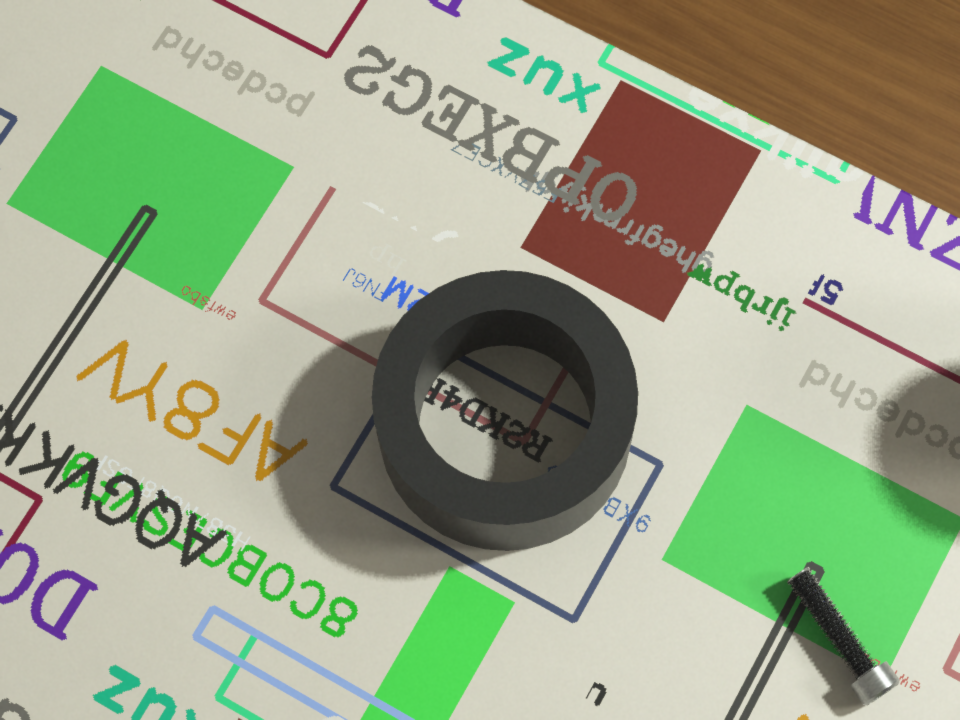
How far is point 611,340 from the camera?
2.799 feet

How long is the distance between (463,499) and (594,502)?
5.9 cm

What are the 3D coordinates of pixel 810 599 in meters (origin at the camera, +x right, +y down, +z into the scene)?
(0.139, 0.101, 0.852)

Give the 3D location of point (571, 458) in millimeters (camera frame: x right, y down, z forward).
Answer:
(38, 41, 837)

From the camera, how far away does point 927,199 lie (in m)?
1.85

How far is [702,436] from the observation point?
0.89 meters

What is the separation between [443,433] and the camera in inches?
35.10

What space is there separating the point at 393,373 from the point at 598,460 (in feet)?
0.31

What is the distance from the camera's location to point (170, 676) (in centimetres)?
85.9

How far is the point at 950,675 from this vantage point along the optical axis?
33.67 inches

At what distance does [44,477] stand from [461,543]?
0.610 ft

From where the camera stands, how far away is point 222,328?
908mm

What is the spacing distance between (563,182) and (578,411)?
110mm

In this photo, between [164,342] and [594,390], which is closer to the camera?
[594,390]

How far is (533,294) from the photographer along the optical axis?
860 millimetres

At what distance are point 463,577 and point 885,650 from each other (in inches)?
7.19

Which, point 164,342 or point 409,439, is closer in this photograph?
point 409,439

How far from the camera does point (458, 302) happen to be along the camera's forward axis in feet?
2.82

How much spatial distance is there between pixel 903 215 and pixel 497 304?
0.657ft

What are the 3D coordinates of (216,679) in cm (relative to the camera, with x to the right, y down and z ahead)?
(-11.2, 13.6, 85.9)
